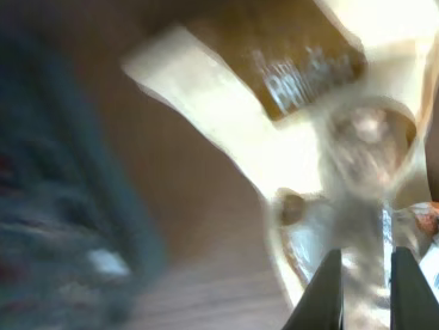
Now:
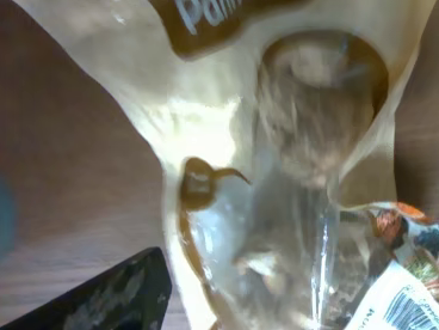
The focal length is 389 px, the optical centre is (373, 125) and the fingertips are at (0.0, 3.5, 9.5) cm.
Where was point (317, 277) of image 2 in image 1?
[382, 260]
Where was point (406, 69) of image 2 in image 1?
[426, 115]
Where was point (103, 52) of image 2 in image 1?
[221, 125]
